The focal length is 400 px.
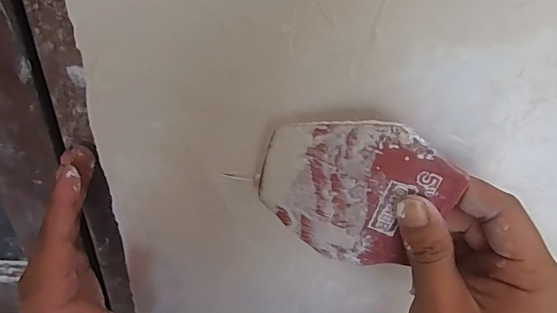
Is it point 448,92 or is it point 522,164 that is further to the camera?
point 522,164

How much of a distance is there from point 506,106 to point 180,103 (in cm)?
18.4

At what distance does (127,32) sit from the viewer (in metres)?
0.200

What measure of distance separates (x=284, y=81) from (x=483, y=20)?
0.342ft

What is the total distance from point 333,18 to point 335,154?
2.74 inches

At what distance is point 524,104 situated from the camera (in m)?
0.230

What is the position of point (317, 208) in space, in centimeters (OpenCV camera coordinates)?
(2.3, 3.1, 24.0)

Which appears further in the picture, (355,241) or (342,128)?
(355,241)

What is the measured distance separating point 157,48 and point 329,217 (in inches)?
5.30

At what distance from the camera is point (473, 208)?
0.205 metres

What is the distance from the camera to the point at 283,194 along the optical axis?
24.3 centimetres

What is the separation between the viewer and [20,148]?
28.8 cm

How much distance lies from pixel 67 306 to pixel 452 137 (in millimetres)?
261

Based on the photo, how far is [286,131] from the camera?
221 mm

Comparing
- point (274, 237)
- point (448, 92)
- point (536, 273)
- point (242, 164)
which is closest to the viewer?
point (536, 273)

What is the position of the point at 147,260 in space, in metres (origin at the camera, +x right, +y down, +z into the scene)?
(-0.101, 0.080, 0.309)

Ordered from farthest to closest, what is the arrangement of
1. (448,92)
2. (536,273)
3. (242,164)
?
(242,164)
(448,92)
(536,273)

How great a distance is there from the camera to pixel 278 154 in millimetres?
230

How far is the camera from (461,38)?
0.206 m

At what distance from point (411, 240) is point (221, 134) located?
0.400ft

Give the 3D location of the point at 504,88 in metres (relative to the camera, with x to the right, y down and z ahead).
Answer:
(0.126, -0.038, 0.224)

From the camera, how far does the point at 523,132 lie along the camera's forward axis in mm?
241

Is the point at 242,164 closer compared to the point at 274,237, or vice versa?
the point at 242,164
